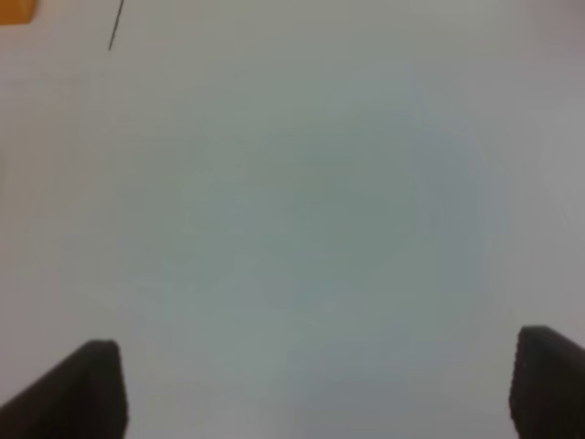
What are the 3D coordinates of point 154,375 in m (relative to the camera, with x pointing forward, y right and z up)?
(0.354, -0.088, -0.098)

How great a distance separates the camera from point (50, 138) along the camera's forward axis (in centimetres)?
47.1

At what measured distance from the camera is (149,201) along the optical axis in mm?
433

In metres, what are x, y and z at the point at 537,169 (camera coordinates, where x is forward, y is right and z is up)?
(0.454, 0.196, 0.041)

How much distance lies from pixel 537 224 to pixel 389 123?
147mm

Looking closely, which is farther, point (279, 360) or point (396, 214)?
point (396, 214)

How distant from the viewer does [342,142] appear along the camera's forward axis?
0.471 metres

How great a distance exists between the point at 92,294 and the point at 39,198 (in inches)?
3.96

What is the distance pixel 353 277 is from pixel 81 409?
31.0cm

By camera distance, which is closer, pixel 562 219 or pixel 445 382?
pixel 445 382

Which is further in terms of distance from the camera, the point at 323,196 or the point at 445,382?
the point at 323,196

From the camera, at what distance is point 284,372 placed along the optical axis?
355 mm

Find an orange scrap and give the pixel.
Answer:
[14,10]

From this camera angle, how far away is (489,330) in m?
0.373

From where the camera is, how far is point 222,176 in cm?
44.9

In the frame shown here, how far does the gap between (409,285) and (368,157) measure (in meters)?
0.121

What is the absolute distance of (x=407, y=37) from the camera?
1.808ft

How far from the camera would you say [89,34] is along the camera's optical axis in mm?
551
